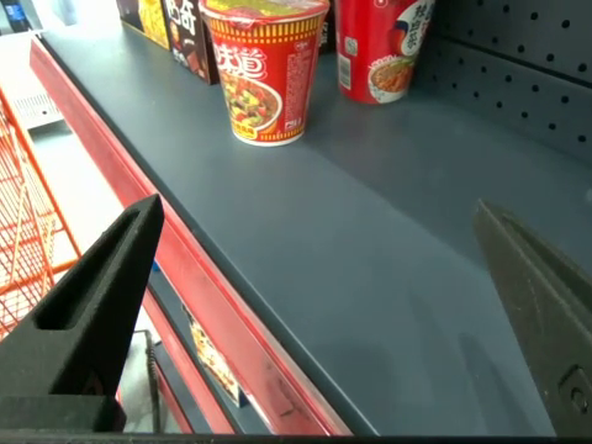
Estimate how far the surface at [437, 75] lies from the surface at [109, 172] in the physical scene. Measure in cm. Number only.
34.5

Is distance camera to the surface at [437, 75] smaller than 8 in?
no

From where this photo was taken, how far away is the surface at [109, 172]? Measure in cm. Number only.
38.1

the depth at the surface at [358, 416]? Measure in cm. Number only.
20.5

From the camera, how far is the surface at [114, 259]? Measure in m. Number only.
0.094

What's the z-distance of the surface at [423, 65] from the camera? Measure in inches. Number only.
16.9

